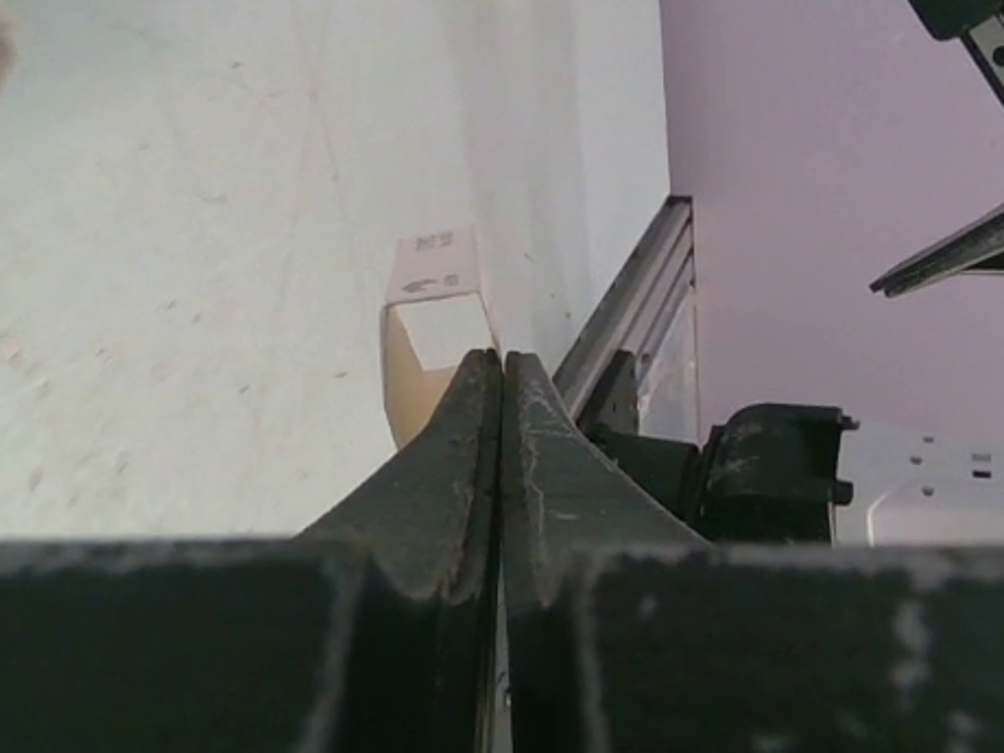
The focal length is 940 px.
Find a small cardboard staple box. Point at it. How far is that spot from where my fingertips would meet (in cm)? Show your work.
Where the fingertips would meet: at (501, 368), depth ~ 14.9 cm
Small cardboard staple box: at (439, 324), depth ~ 14.3 cm
Forward = object depth - fingertip depth = 14.3 - 14.9 = -0.6 cm
Right of the fingertips ~ -0.9 cm
Down from the fingertips ~ -0.7 cm
Distance = sqrt(forward**2 + right**2 + down**2) = sqrt((-0.6)**2 + (-0.9)**2 + (-0.7)**2) = 1.3 cm
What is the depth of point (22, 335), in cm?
20.3
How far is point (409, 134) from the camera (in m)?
0.35
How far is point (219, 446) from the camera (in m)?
0.26
